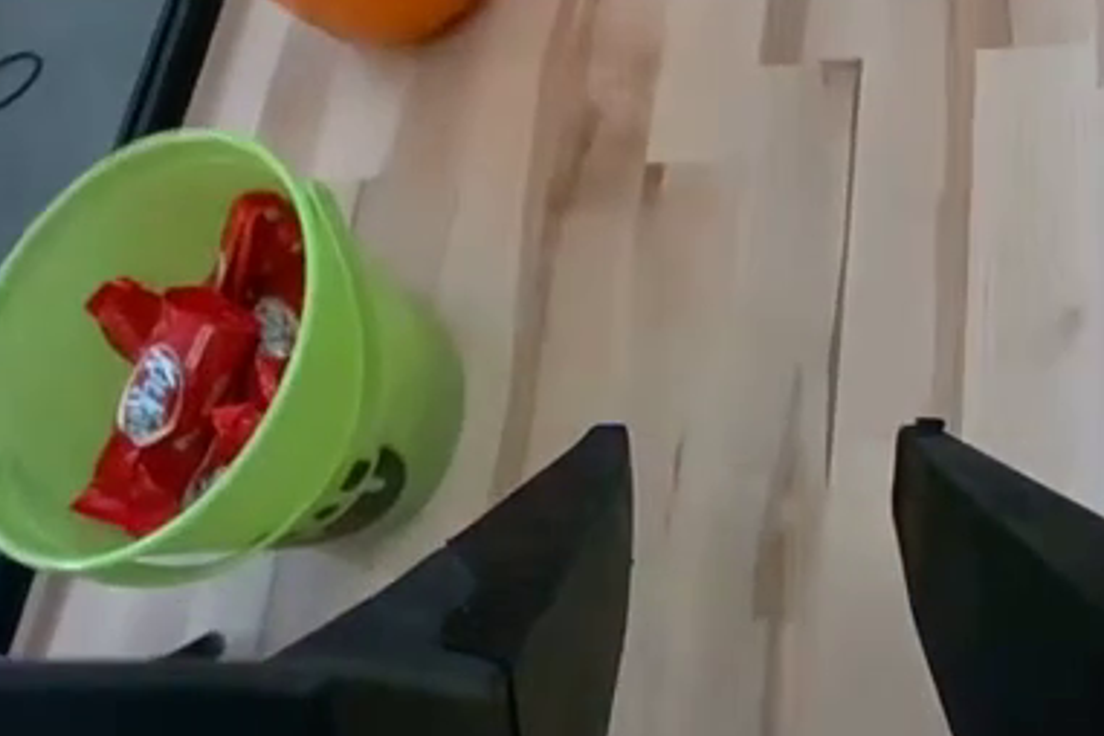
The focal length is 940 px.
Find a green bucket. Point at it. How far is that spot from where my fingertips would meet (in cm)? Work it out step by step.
Where the fingertips would meet: pixel (767, 466), depth ≈ 11.0 cm
Green bucket: pixel (340, 465), depth ≈ 29.4 cm
Forward = object depth − fingertip depth = 29.4 − 11.0 = 18.4 cm
Right of the fingertips ≈ -11.7 cm
Down from the fingertips ≈ 3.2 cm
Total distance = √(forward² + right² + down²) = √(18.4² + (-11.7)² + 3.2²) = 22.0 cm
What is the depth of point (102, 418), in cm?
35.2
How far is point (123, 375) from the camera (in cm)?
36.3
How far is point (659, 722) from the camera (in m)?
0.316
